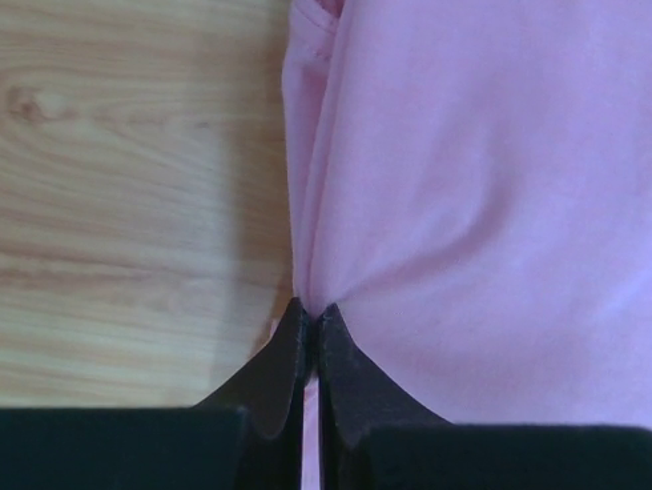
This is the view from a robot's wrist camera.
camera range to point [67, 309] (centimetres) ... 16.9
point [205, 340] depth estimate (centimetres) ... 17.5
point [84, 402] range from camera (centimetres) ... 18.3
distance point [48, 241] to point [555, 282] (centimetres) ... 16.1
point [555, 282] z distance from camera (centimetres) ... 16.7
